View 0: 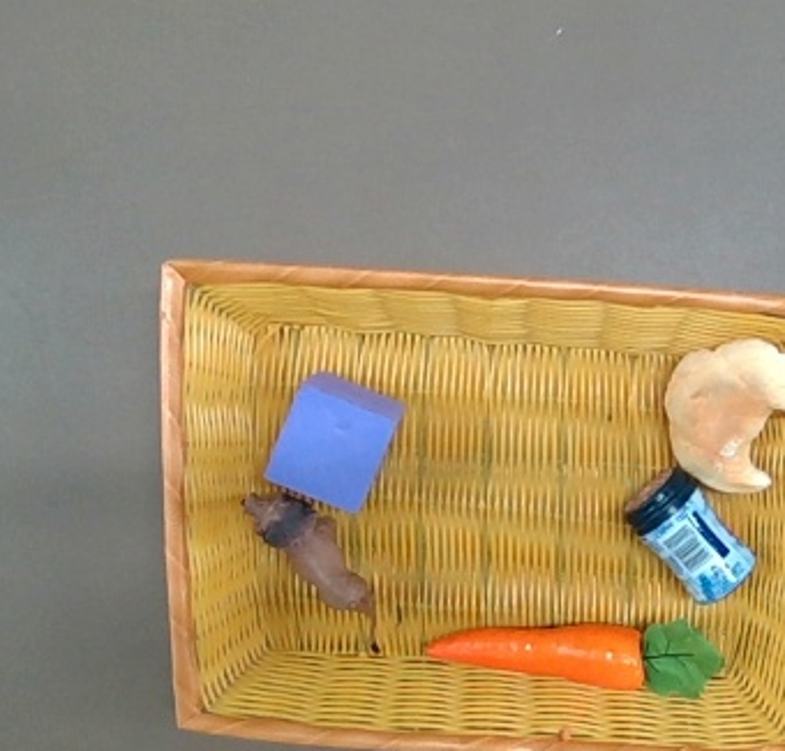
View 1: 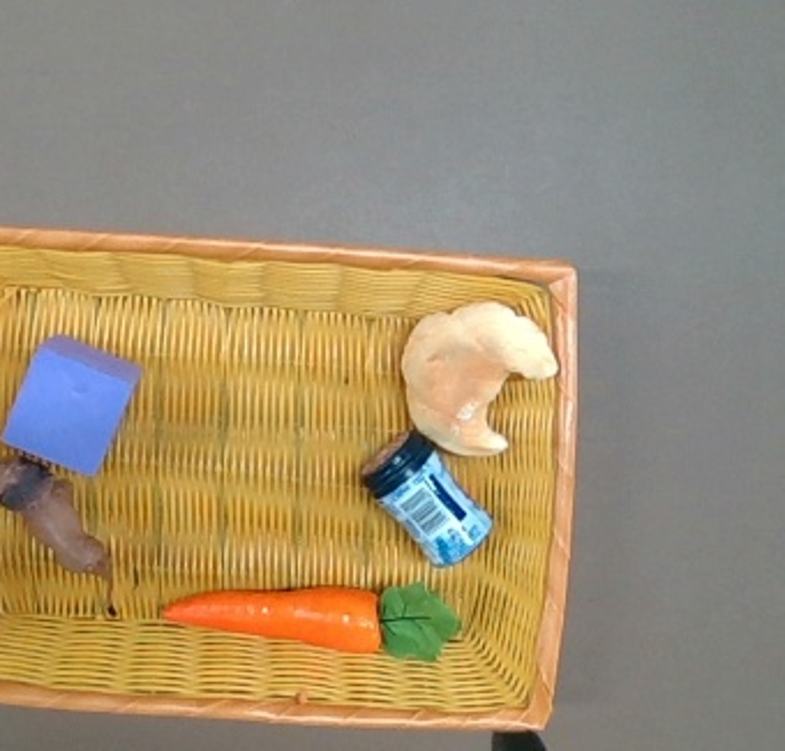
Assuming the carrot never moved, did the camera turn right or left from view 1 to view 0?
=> Left.
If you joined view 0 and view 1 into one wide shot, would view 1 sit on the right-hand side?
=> Yes.
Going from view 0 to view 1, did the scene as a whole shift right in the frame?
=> No.
